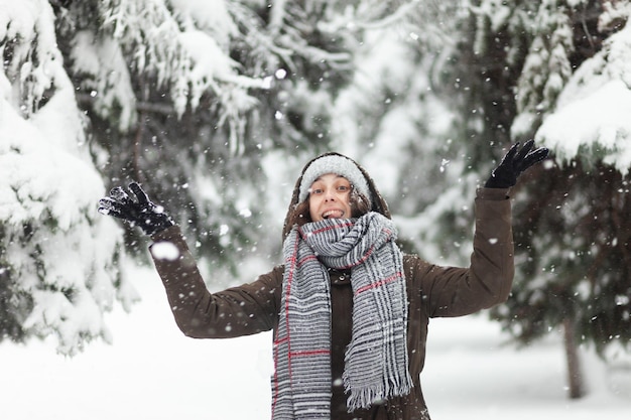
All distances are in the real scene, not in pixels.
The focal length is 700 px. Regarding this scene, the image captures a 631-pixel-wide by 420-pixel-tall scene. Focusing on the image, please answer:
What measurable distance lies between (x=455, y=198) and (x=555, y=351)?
5.13 m

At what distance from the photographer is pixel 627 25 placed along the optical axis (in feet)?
18.4

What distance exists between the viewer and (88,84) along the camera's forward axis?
594 centimetres

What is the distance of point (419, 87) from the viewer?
24.4 feet

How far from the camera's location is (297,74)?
6.60m

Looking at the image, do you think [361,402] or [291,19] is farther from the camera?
[291,19]

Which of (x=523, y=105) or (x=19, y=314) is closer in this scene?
(x=19, y=314)

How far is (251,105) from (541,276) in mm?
3144

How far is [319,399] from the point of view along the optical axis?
213 centimetres

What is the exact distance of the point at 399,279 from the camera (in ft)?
7.28

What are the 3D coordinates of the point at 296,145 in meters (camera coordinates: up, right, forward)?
(0.62, -0.18, 6.73)

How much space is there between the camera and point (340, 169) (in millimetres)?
2404

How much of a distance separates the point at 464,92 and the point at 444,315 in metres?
5.30

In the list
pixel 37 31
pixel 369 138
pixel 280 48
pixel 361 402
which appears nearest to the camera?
pixel 361 402

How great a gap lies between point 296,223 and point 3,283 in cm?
326

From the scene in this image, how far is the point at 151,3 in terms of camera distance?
5.47 meters

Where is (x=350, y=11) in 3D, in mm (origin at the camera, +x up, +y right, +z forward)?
(1960, 343, 6926)

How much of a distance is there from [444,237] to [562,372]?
3423mm

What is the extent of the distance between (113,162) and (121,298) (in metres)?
1.21

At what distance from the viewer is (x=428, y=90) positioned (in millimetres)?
7320

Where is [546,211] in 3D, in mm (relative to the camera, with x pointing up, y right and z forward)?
(-9, 2145, 6508)

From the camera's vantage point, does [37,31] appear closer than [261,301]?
No

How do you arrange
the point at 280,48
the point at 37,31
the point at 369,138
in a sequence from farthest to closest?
1. the point at 369,138
2. the point at 280,48
3. the point at 37,31
